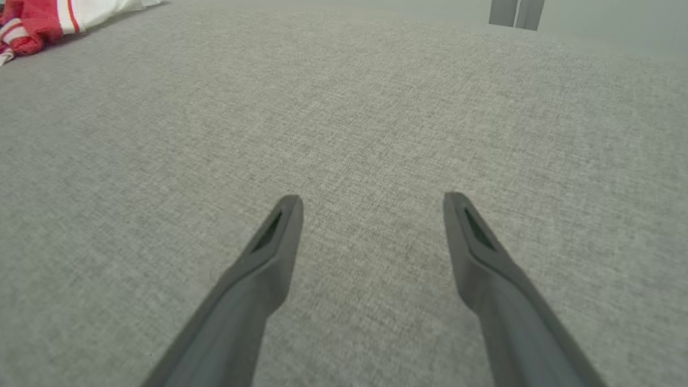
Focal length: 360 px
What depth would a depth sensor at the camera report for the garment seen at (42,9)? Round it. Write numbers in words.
Thirty-two centimetres

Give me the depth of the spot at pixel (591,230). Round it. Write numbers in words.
Eleven centimetres

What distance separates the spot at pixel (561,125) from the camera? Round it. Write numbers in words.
Fifteen centimetres

